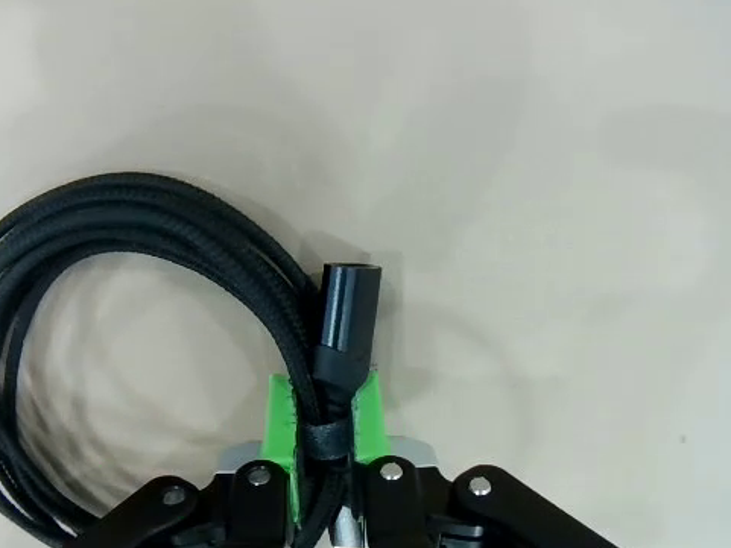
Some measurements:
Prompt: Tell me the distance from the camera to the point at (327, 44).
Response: Roughly 12.9 centimeters from the viewpoint.

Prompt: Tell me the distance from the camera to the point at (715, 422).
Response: 17.3 centimeters, roughly.

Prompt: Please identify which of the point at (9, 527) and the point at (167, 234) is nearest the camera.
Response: It's the point at (167, 234).

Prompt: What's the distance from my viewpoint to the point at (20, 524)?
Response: It's roughly 14.2 centimeters from the lens.

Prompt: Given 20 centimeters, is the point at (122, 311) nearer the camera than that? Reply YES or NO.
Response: YES.

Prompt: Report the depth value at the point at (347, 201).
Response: About 14.1 centimeters from the camera.

